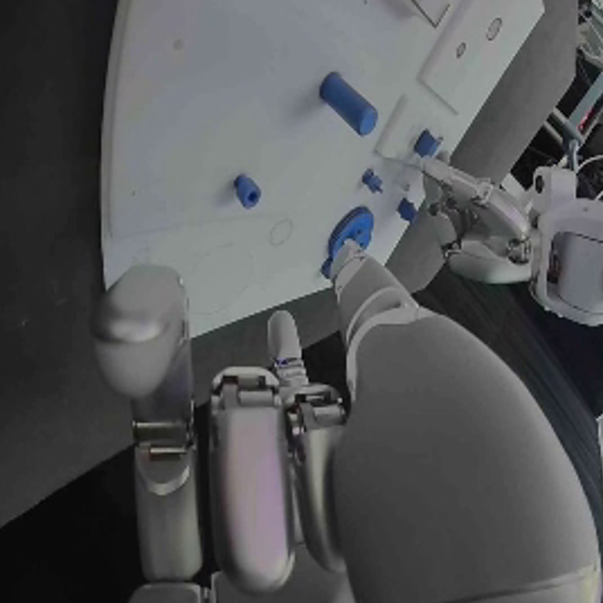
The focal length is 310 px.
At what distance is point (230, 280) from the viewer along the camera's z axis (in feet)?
0.838

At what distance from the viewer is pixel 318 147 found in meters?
0.206

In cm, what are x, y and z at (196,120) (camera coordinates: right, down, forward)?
(-5.3, -7.1, 13.9)

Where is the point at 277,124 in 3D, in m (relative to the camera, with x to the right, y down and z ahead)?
(-0.016, -0.083, 0.172)

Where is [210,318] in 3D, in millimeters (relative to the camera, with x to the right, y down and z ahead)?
(-82, 11, 270)

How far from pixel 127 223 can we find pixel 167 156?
0.114 feet

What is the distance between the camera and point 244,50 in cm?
13.0

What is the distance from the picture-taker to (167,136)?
0.134 metres

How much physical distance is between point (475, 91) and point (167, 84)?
1.054 ft

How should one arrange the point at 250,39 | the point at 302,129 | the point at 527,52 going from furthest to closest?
the point at 527,52 → the point at 302,129 → the point at 250,39

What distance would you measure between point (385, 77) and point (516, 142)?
1.630 feet

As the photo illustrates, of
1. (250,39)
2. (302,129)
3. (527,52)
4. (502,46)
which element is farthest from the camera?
(527,52)

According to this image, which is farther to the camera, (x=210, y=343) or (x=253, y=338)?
(x=253, y=338)

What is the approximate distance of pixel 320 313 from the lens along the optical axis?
443 mm

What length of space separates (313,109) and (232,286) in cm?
13.6

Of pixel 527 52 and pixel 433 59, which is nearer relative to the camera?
pixel 433 59

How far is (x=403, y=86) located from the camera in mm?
226

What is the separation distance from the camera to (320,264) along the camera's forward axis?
1.113 feet

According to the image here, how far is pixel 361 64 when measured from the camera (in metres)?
0.177

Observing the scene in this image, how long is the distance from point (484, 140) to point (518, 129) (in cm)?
15.1

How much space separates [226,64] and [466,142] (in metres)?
0.376

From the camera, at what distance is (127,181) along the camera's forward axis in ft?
0.438
